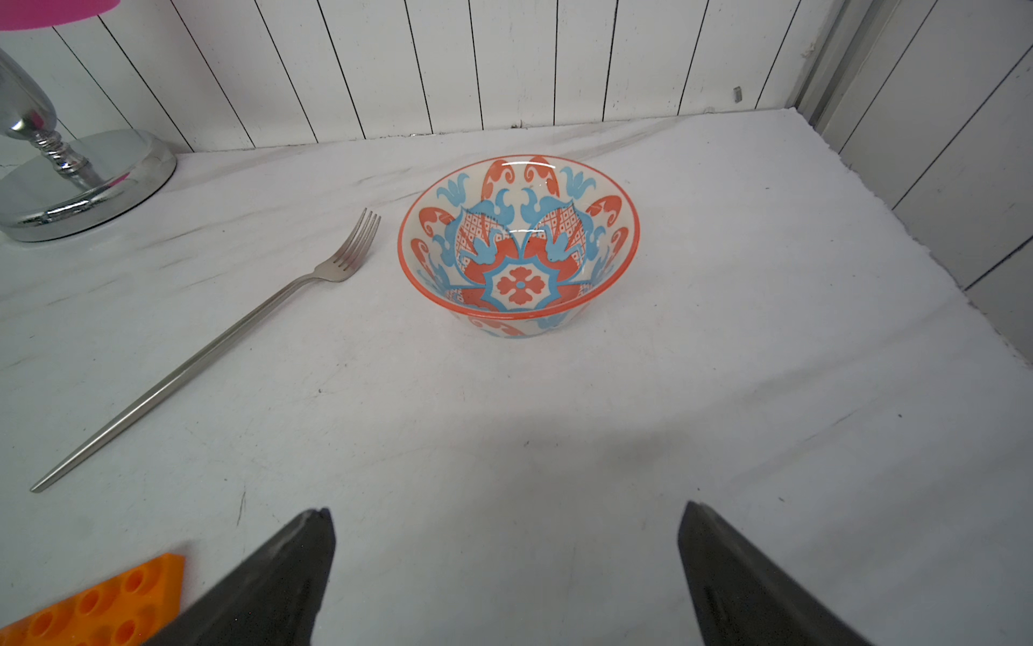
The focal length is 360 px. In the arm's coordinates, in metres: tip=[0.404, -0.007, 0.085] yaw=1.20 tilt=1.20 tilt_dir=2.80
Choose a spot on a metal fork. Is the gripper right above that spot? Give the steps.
Metal fork: at (335, 270)
Where the gripper would land: (514, 578)
Offset right in the picture ≈ -0.126 m
Offset up in the picture ≈ 0.171 m
Picture right, in the arm's axes = (cos(yaw), sin(yaw)) = (cos(1.20), sin(1.20)) = (0.362, 0.932)
Picture up, in the arm's axes = (-sin(yaw), cos(yaw)) = (-0.932, 0.362)
Move = offset right × picture right + offset up × picture up = -0.126 × (0.362, 0.932) + 0.171 × (-0.932, 0.362) = (-0.205, -0.056) m
Goal = tip + move = (0.404, -0.007) + (-0.205, -0.056) = (0.199, -0.063) m
Distance to move = √((-0.205)² + (-0.056)²) = 0.213 m
Lined up (within 0.02 m)? 0.213 ≥ 0.02, so no
